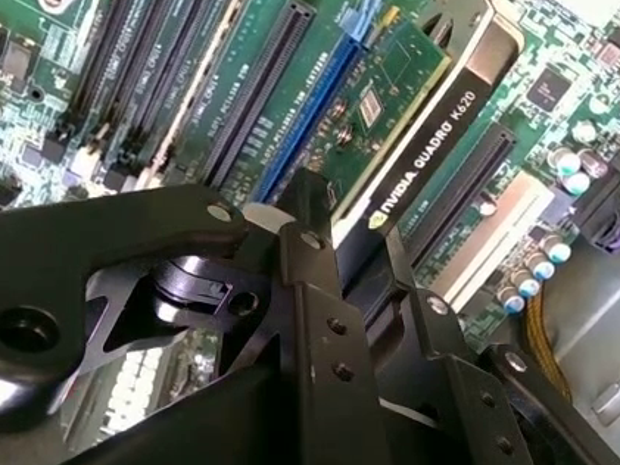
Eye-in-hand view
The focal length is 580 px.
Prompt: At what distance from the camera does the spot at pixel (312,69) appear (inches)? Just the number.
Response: 7.5

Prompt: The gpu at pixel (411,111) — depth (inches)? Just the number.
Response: 5.2

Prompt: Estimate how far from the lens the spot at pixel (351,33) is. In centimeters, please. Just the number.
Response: 18.4

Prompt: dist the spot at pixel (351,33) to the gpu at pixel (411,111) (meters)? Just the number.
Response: 0.063

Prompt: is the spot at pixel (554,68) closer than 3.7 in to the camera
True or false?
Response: False.

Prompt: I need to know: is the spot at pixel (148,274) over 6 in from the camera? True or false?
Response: False.

